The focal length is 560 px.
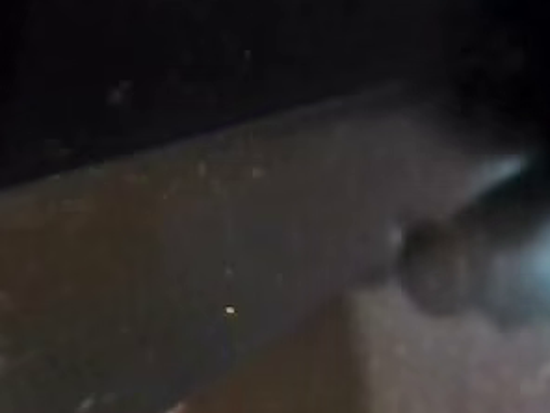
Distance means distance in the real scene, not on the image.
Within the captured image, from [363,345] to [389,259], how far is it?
29mm

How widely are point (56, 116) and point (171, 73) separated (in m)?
0.020

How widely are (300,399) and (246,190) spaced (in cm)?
5.6

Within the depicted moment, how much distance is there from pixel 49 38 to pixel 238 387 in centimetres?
5.3

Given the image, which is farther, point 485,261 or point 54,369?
point 485,261

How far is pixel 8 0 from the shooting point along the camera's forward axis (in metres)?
0.072

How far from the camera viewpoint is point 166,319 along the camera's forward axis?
105 mm

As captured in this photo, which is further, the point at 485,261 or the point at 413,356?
the point at 485,261

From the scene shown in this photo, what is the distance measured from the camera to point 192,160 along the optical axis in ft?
0.426

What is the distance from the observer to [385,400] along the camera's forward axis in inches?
3.39

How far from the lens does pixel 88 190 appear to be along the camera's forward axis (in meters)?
0.128

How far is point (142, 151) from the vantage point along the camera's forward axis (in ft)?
0.409

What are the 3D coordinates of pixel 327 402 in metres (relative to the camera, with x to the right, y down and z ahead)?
(0.008, 0.028, 0.082)

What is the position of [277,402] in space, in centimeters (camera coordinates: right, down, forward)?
(0.1, 2.7, 8.0)

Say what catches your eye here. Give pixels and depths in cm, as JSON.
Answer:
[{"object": "dark housing wall", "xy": [144, 17], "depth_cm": 9.4}]

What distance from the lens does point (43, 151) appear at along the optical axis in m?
0.125

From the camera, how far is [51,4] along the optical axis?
0.076 m
